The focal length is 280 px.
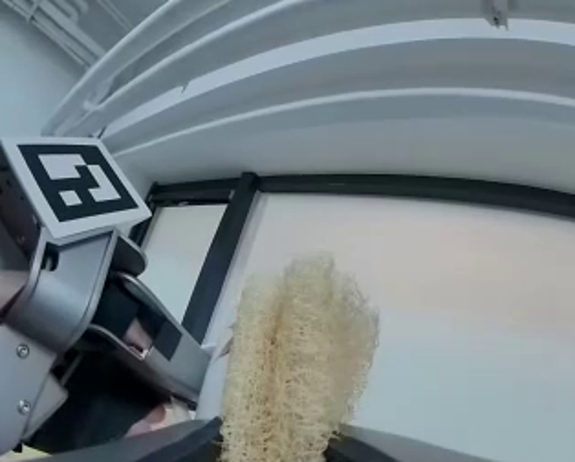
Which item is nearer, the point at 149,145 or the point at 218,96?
the point at 218,96

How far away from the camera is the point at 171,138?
135.5 centimetres

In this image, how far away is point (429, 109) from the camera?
78.6 cm

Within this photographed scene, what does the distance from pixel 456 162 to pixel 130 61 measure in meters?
1.473

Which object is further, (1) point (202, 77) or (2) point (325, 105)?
(1) point (202, 77)

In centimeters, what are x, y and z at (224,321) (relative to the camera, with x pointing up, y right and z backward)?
(-40.3, -28.4, -117.4)

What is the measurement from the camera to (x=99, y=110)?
153.0cm

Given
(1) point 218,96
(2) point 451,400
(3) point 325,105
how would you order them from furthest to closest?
(1) point 218,96
(3) point 325,105
(2) point 451,400

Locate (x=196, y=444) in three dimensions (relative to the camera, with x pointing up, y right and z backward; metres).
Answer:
(-0.066, -0.028, -0.068)

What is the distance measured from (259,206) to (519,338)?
120.2 cm

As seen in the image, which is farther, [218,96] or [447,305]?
[218,96]

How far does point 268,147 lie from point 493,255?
946mm

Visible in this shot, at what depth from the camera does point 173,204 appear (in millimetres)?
1736

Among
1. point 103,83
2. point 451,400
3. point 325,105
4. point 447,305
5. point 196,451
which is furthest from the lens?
point 103,83

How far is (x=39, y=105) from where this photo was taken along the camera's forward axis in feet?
5.934

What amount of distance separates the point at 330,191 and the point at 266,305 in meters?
1.163

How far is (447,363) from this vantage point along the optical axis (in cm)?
72.1

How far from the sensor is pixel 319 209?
4.019 ft

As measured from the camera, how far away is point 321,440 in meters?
0.076

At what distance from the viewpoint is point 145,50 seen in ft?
3.618

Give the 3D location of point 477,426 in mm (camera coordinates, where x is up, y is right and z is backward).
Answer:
(-528, 563, -591)

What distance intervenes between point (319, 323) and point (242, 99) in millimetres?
1253

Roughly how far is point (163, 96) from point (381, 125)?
3.626 ft
